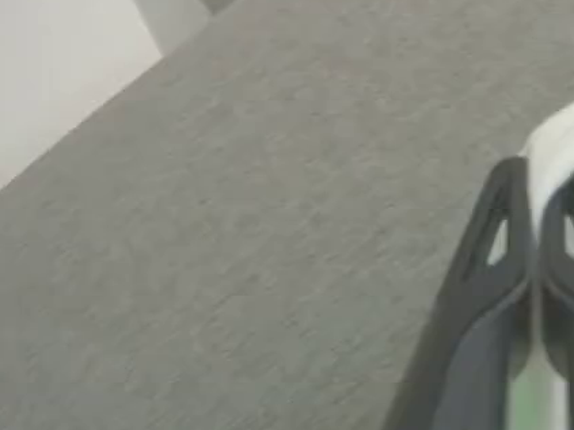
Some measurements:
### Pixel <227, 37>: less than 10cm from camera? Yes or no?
no

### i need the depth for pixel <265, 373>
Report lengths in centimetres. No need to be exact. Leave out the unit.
17

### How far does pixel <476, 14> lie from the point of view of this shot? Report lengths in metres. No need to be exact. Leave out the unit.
0.17

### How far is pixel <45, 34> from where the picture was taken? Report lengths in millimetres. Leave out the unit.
620

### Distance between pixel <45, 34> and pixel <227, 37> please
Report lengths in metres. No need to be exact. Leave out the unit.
0.44

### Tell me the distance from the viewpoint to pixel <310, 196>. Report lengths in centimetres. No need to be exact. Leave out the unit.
18

